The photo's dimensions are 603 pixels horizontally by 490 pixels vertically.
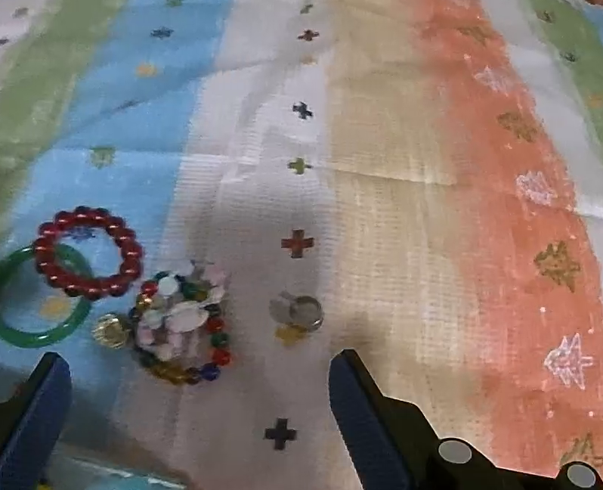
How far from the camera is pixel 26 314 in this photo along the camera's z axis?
0.244 metres

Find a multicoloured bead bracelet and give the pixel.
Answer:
(183, 327)

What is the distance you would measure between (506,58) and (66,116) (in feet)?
1.433

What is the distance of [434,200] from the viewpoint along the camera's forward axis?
0.314m

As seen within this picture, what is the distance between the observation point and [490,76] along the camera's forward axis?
1.349ft

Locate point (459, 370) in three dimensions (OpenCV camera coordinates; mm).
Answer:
(94, 71, 253)

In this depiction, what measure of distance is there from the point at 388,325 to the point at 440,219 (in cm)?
8.6

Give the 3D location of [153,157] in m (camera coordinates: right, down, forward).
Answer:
(-0.104, -0.063, 0.314)

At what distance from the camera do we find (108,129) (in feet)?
1.069

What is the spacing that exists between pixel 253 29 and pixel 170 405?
34.6 centimetres

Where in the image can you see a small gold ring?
(111, 333)

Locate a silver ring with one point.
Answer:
(298, 310)

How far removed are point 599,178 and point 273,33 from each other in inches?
13.05

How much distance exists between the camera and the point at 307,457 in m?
0.217

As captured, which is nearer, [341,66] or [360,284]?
[360,284]

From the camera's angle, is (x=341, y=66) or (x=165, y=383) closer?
(x=165, y=383)

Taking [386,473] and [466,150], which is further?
[466,150]

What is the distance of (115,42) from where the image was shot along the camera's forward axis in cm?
39.4

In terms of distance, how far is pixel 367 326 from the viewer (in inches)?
10.35

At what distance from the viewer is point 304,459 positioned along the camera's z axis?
217 mm
